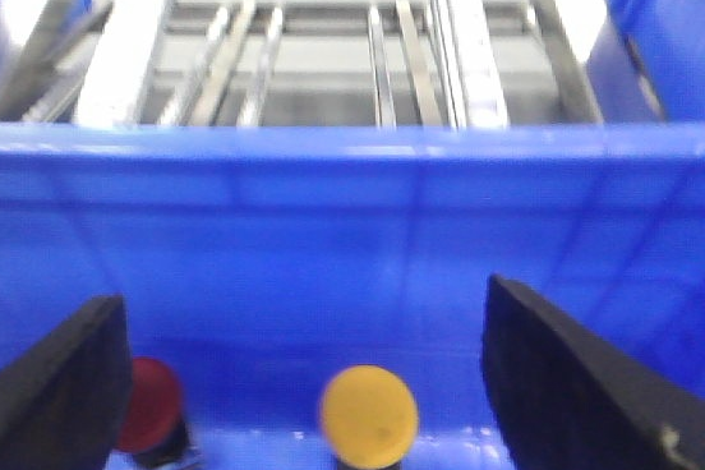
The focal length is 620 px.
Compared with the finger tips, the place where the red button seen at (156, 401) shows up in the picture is lower.
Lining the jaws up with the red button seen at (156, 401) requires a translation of 5.7 cm left and 10.6 cm down.
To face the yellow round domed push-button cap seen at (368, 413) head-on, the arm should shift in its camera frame down.
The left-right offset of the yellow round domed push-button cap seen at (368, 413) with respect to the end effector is 2.7 cm right.
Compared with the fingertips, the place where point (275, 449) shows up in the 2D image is lower.
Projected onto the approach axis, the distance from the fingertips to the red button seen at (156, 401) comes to 10.4 cm.
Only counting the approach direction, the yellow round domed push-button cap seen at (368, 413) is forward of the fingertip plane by 9.4 cm.
